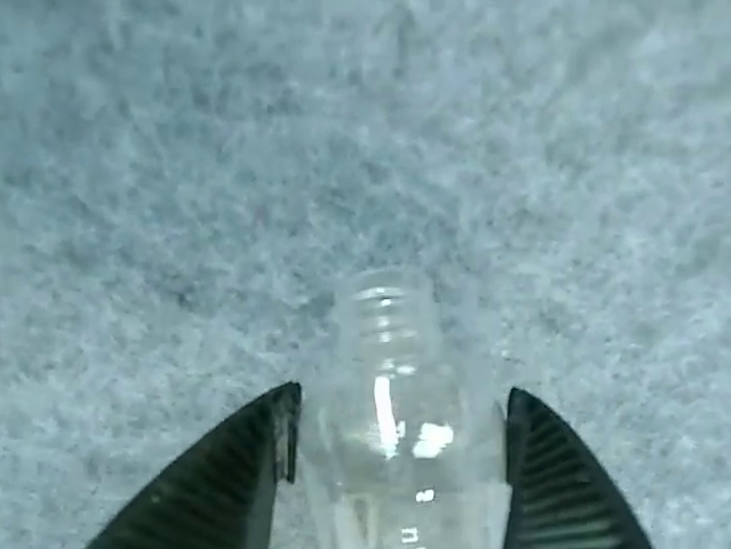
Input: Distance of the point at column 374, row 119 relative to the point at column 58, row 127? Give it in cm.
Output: 6.1cm
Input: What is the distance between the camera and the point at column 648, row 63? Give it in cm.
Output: 11.0cm
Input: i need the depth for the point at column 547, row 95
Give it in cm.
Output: 11.2cm
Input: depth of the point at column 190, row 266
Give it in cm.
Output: 12.7cm
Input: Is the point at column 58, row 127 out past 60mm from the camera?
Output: yes
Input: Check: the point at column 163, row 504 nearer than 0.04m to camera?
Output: no
